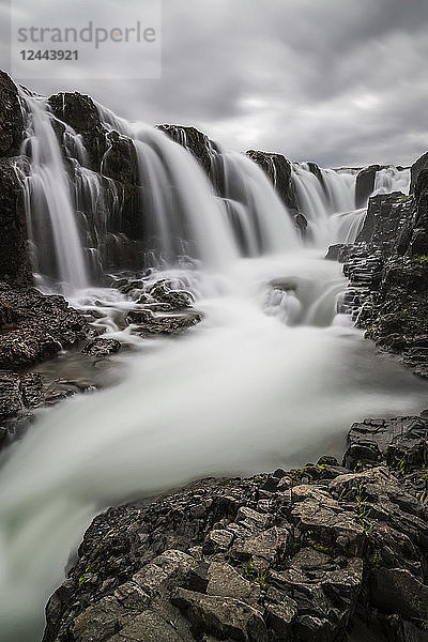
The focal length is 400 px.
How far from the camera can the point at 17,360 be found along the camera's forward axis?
7887mm

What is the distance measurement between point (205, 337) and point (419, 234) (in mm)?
6392

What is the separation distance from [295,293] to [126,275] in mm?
7018

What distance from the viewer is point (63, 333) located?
9.61 meters

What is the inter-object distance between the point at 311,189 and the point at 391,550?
29.1 meters

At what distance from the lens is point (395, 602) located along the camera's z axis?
2.46 m

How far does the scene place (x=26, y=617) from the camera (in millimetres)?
3324

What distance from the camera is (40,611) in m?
3.35

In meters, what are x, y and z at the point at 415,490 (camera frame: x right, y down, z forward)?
(1.75, 1.47, 3.44)

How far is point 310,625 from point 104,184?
54.2 feet

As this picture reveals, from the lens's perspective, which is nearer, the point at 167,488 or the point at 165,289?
the point at 167,488

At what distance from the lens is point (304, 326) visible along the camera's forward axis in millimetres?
11773

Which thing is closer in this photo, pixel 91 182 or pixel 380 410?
pixel 380 410

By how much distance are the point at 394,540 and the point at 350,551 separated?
34 cm

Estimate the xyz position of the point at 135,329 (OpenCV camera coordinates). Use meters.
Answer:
(-2.15, 0.22, 10.80)

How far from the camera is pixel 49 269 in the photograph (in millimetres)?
14164

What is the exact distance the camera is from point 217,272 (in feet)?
60.0

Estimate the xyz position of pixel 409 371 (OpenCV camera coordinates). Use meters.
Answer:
(3.82, 0.99, 7.74)

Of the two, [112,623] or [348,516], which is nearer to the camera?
[112,623]

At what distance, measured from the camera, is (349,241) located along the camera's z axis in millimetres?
24062

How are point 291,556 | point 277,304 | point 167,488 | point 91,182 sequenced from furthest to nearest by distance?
point 91,182 → point 277,304 → point 167,488 → point 291,556

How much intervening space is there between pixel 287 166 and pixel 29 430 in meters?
25.2

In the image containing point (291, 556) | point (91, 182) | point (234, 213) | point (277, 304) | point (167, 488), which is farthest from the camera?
point (234, 213)
